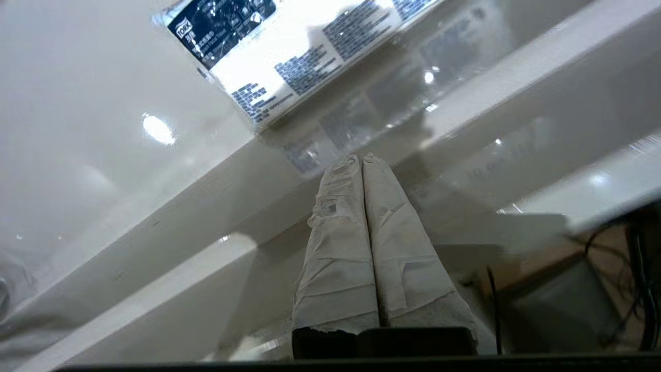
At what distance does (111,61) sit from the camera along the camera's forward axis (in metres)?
0.26

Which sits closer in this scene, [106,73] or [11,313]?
[106,73]

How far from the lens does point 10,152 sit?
308 millimetres

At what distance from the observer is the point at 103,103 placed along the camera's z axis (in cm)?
28.3

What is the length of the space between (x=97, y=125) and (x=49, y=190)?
107 millimetres

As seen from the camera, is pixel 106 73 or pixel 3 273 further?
pixel 3 273

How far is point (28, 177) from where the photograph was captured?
0.33m

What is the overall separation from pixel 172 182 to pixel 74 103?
10.2cm

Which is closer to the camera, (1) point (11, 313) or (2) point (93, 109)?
(2) point (93, 109)

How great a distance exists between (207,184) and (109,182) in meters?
0.11

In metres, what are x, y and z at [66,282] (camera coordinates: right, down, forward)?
(-0.317, 0.113, 0.390)

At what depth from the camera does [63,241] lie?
37.3 centimetres

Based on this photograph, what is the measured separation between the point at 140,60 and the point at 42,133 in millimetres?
130

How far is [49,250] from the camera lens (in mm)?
379

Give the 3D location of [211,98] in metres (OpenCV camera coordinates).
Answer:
(-0.101, -0.073, 0.275)

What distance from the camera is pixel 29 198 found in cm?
34.0

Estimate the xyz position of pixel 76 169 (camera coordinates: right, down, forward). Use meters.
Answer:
(-0.254, -0.018, 0.324)

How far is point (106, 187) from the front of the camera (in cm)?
33.7

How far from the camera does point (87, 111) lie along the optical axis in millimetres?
288

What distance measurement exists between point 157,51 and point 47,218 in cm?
24.6

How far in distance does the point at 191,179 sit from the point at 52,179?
0.486ft
